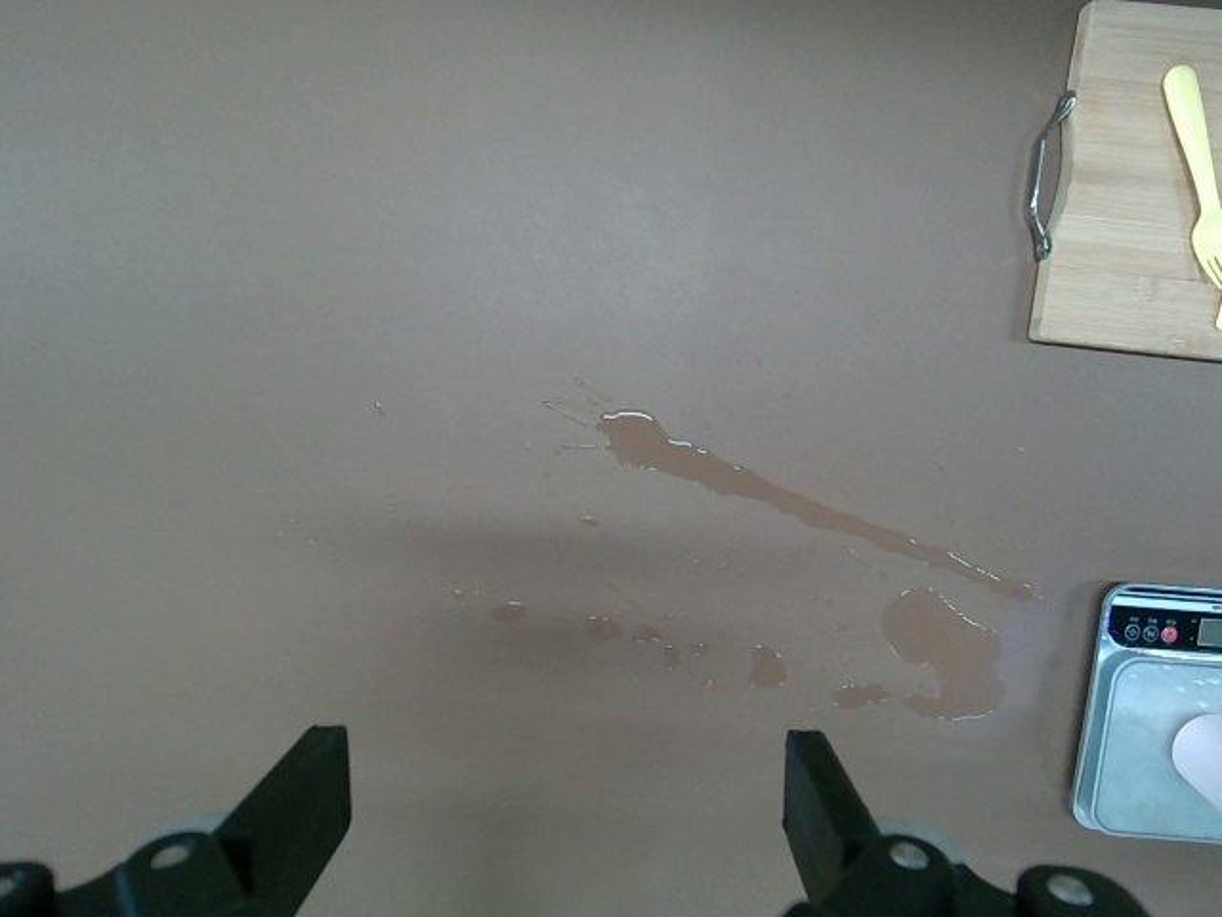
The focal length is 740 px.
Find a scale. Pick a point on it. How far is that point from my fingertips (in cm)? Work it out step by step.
Where the fingertips would meet: pixel (570, 746), depth ≈ 16.4 cm
Scale: pixel (1146, 719), depth ≈ 56.0 cm
Ahead = object depth − fingertip depth = 56.0 − 16.4 = 39.6 cm
Right of the fingertips ≈ 41.5 cm
Down from the fingertips ≈ 13.0 cm
Total distance = √(ahead² + right² + down²) = √(39.6² + 41.5² + 13.0²) = 58.8 cm
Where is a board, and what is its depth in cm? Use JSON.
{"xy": [1127, 268], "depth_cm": 54.4}
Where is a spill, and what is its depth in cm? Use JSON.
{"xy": [800, 499], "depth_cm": 57.2}
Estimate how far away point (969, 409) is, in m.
0.564
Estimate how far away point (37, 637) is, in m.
0.581
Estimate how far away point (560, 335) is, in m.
0.554
